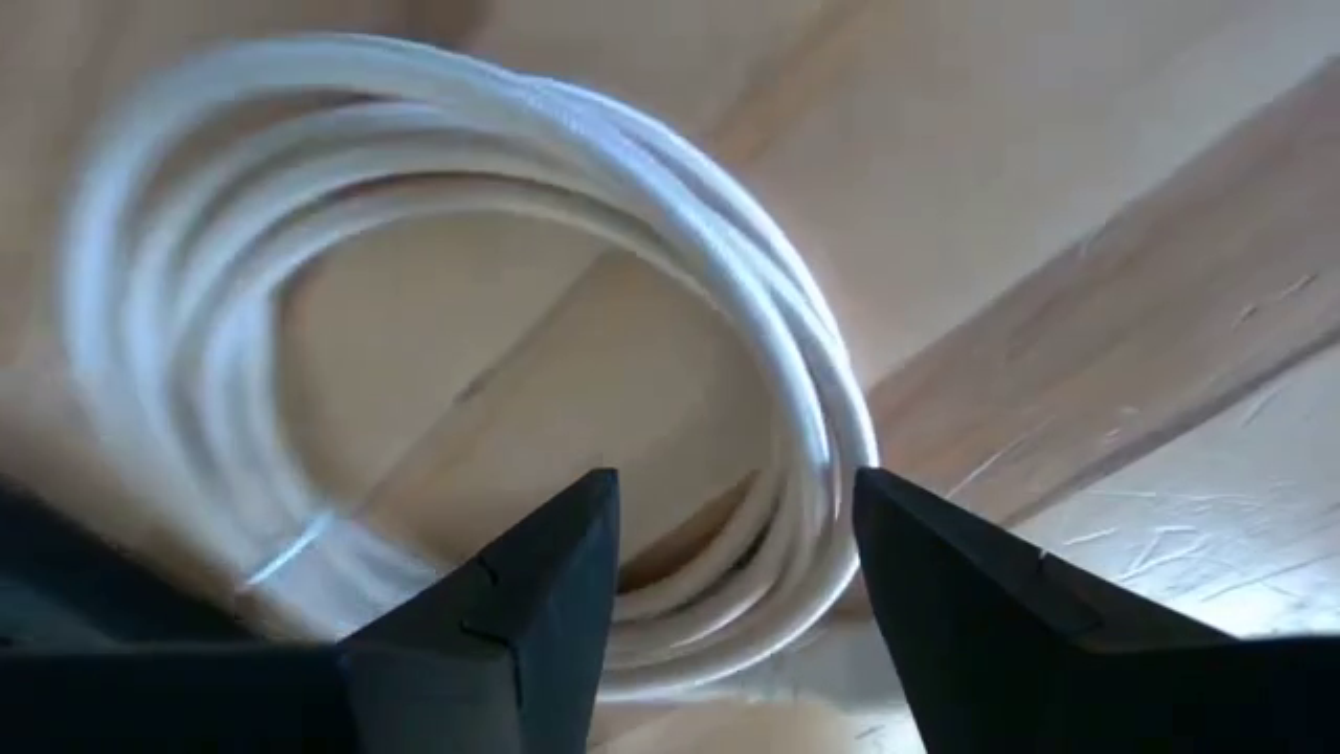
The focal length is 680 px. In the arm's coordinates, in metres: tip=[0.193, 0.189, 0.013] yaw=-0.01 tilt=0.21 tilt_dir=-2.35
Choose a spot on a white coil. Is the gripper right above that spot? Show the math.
White coil: pixel (457, 137)
Going straight down, the gripper lands at: (756, 417)
Gap right in the image: about -0.048 m
Gap up in the image: about 0.052 m
Image right, in the arm's axes = (cos(yaw), sin(yaw)) = (cos(-0.01), sin(-0.01)) = (1.000, -0.010)
Image up, in the arm's axes = (-sin(yaw), cos(yaw)) = (0.010, 1.000)
Move = gap right * image right + gap up * image up = -0.048 * (1.000, -0.010) + 0.052 * (0.010, 1.000) = (-0.047, 0.052) m
New position = tip + move = (0.193, 0.189) + (-0.047, 0.052) = (0.146, 0.241) m
Length of the move = sqrt((-0.047)^2 + 0.052^2) = 0.070 m
Lined up (within 0.02 m)? 0.070 >= 0.02, so no
